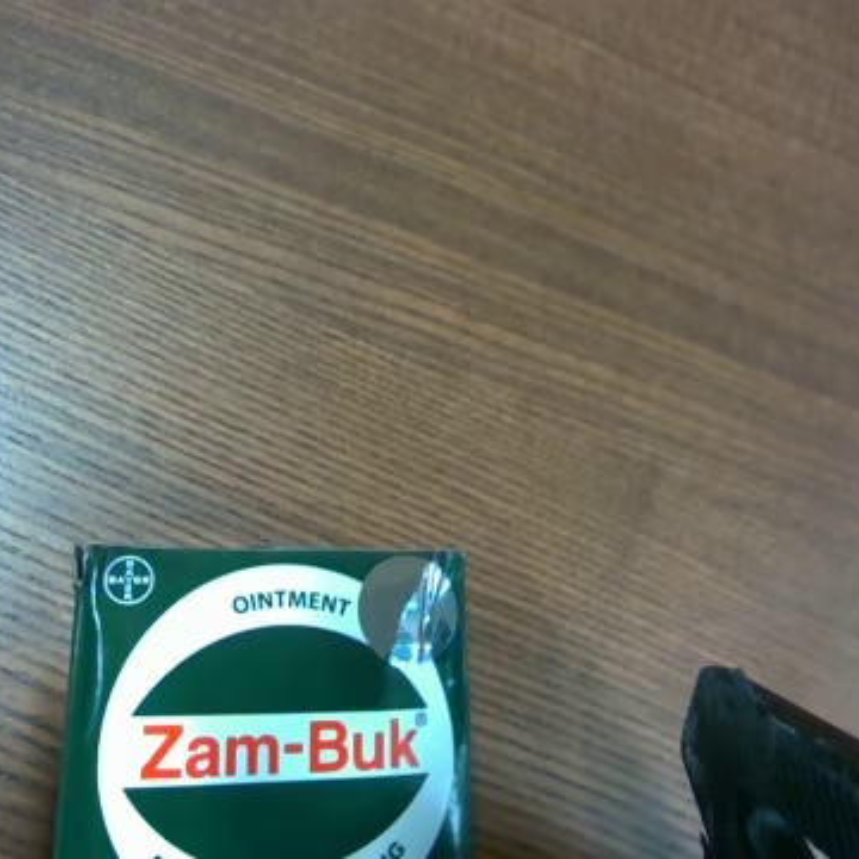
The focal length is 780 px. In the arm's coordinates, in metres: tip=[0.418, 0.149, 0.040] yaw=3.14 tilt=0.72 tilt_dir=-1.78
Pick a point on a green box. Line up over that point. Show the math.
Green box: at (266, 736)
Spot straight below the gripper: (284, 690)
Offset right in the image ≈ -0.003 m
Offset up in the image ≈ -0.006 m
Image right, in the arm's axes = (cos(yaw), sin(yaw)) = (cos(3.14), sin(3.14)) = (-1.000, 0.002)
Image up, in the arm's axes = (-sin(yaw), cos(yaw)) = (-0.002, -1.000)
Move = offset right × image right + offset up × image up = -0.003 × (-1.000, 0.002) + (-0.006) × (-0.002, -1.000) = (0.003, 0.006) m
Target = tip + move = (0.418, 0.149) + (0.003, 0.006) = (0.421, 0.155) m
Distance to move = √(0.003² + 0.006²) = 0.007 m
Lined up before moving (within 0.02 m)? 0.007 < 0.02, so yes
